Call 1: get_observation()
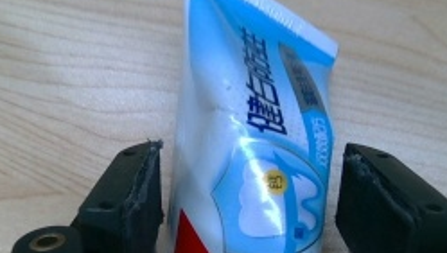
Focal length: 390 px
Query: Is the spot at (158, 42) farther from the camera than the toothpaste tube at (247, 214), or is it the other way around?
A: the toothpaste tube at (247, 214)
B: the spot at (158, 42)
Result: B: the spot at (158, 42)
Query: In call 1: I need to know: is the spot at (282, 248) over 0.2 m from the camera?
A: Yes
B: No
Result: B: No
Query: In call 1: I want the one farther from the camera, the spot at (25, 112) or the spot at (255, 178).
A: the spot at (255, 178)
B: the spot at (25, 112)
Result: B: the spot at (25, 112)
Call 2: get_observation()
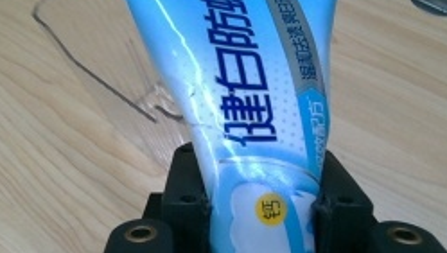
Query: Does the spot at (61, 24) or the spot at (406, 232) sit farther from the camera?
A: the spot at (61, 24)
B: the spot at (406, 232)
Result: A: the spot at (61, 24)
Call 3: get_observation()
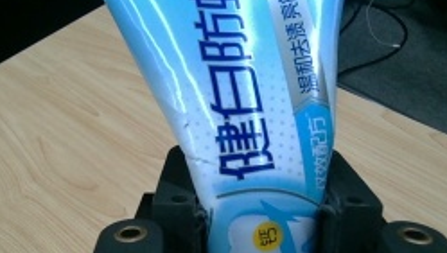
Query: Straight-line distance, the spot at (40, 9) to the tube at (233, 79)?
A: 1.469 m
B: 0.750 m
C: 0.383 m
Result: B: 0.750 m
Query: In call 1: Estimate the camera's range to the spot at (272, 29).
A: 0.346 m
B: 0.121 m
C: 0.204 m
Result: B: 0.121 m
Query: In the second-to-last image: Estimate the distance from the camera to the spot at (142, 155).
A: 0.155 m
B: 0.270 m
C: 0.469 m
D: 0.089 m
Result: B: 0.270 m
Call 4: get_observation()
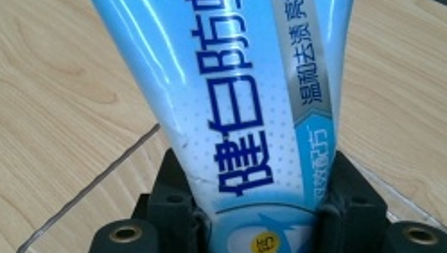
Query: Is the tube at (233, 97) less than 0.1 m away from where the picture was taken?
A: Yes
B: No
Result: A: Yes
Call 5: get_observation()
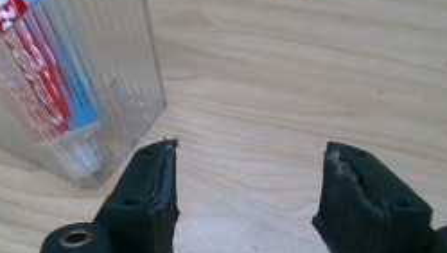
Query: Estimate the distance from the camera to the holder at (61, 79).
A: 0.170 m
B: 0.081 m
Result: A: 0.170 m
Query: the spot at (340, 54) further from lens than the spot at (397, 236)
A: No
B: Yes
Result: B: Yes
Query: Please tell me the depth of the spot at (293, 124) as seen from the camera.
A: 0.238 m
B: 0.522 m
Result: A: 0.238 m
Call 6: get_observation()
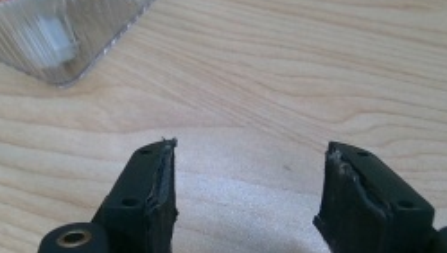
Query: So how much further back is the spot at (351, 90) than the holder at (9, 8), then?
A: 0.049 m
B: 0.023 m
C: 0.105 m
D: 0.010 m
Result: B: 0.023 m
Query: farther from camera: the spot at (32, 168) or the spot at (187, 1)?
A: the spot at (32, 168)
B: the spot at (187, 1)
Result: B: the spot at (187, 1)
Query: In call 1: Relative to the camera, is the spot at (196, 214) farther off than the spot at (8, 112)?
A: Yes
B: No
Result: B: No
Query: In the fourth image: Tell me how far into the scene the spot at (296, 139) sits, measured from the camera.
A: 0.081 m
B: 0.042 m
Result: A: 0.081 m
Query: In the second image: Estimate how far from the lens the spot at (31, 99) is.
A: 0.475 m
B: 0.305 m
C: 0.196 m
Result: B: 0.305 m
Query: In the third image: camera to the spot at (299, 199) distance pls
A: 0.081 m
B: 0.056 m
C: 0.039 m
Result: A: 0.081 m
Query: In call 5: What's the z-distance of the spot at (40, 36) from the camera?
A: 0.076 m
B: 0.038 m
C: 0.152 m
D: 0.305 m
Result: C: 0.152 m
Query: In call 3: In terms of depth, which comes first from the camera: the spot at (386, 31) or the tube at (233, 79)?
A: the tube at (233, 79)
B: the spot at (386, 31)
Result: A: the tube at (233, 79)
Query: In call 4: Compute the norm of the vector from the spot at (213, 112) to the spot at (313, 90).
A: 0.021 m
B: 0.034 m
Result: A: 0.021 m
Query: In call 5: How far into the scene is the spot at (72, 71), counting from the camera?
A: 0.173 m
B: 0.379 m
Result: A: 0.173 m
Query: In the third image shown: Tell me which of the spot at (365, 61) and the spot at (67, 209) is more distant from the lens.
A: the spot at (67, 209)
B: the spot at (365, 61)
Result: B: the spot at (365, 61)
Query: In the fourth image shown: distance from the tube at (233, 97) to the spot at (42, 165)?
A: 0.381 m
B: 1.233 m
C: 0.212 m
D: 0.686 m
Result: C: 0.212 m
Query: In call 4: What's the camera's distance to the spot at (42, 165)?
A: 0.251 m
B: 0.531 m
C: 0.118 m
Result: A: 0.251 m
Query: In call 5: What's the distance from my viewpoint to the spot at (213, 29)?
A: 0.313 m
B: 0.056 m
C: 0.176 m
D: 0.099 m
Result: A: 0.313 m
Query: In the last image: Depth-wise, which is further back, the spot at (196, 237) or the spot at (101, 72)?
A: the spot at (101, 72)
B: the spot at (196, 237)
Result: A: the spot at (101, 72)
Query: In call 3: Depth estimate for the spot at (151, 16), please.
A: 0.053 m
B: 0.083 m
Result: B: 0.083 m
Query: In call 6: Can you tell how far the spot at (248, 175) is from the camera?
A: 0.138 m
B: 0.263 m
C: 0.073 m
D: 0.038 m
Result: A: 0.138 m
